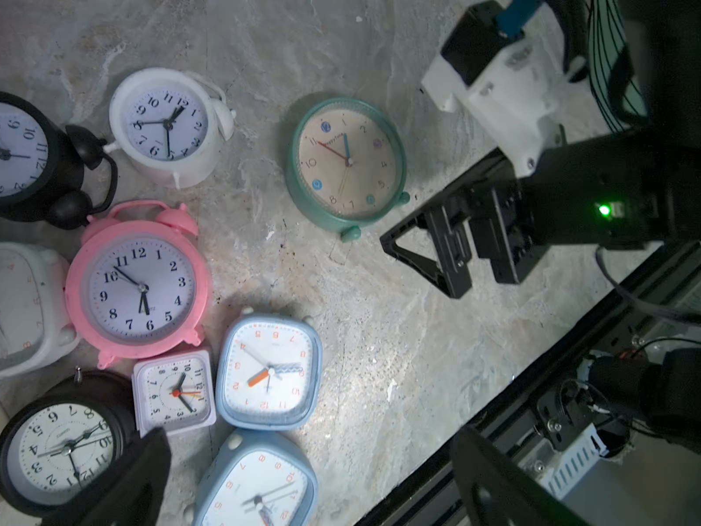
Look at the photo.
Operator: In pixel coordinates with the origin at the top-left and y increasing downward, which has the larger y value: the mint-green round clock at 347,167 or the pink clock at 139,278?
Robot: the pink clock
Operator: Nudging the small white square clock at 172,378 sideways with fingers on its left side in the camera's view: away from the gripper or toward the gripper?
Robot: toward the gripper
Operator: If a card slides sideways across the lens and the mint-green round clock at 347,167 is still visible after the pink clock at 139,278 is hidden, which side did the card come from, right or left?
Robot: left
Operator: After applying np.flipud to the image, which would appear higher, the small white square clock at 172,378 or the pink clock at 139,278?
Robot: the small white square clock
Operator: In photo terms, if a rope tied to the pink clock at 139,278 is pulled rightwards, does the pink clock at 139,278 move toward the centre or away from the centre?
Robot: toward the centre
Operator: From this camera angle, which side of the mint-green round clock at 347,167 should you avoid searching to find the small white square clock at 172,378: left or right?
Robot: right
